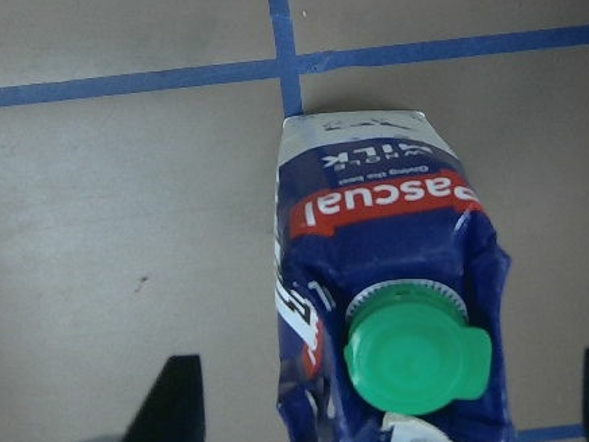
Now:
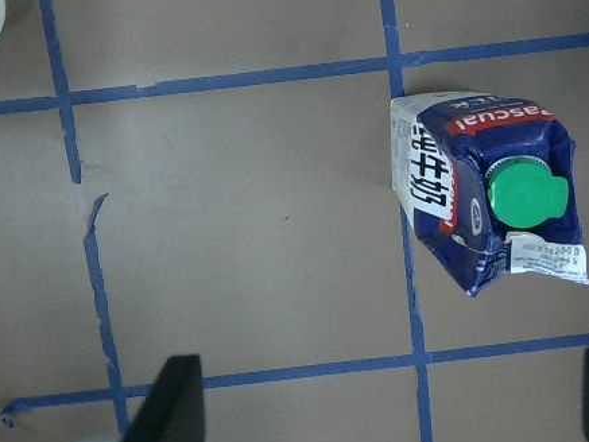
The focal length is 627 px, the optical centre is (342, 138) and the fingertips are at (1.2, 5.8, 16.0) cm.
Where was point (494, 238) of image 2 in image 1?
[359, 426]
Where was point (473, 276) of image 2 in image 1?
out of view
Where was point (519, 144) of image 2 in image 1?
[407, 260]
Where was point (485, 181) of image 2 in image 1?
[342, 329]
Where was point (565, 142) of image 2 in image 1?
[491, 256]
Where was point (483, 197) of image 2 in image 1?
[335, 360]
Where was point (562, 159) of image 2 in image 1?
[485, 291]
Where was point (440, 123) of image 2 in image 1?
[284, 203]
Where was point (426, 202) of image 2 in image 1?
[289, 308]
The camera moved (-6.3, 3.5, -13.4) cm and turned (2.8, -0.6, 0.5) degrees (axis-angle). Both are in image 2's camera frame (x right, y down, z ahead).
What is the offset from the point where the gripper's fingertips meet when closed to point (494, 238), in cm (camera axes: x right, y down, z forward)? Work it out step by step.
In image 1: (359, 426)
Lens distortion: small
Corrected for the turn = (359, 426) rotated by (-2.8, 0.6, -0.5) degrees = (369, 464)
Disparity in y = 464 - 238 = 226 px
Pixels from centre = 464 - 138 = 326 px
Depth = (focal length × move down - pixels from centre × move ahead) / disparity = (627 × 3.5 - 326 × (-13.4)) / 226 = (2194.5 - (-4368.4)) / 226 = 6562.9 / 226 = 29.0 cm
Right of the camera = (x - centre x) × depth / focal length = (494 - 342) × 29.0 / 627 = 7.0 cm
Down from the camera = (y - centre y) × depth / focal length = (238 - 138) × 29.0 / 627 = 4.6 cm
Offset = (right, down, depth) - fingertips = (7.0, 4.6, 29.0) - (1.2, 5.8, 16.0) = (5.8, -1.2, 13.0) cm
Is that point where the fingertips would close? no
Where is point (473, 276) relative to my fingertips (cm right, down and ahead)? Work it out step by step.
In image 1: out of view, so can't triangulate
Estimated depth ≈ 28.2 cm
Right of the camera = (x - centre x) × depth / focal length = (473 - 342) × 28.2 / 627 = 5.9 cm
Down from the camera = (y - centre y) × depth / focal length = (276 - 138) × 28.2 / 627 = 6.2 cm
Offset = (right, down, depth) - fingertips = (5.9, 6.2, 28.2) - (1.2, 5.8, 16.0) = (4.7, 0.4, 12.2) cm
Is that point where the fingertips would close? no
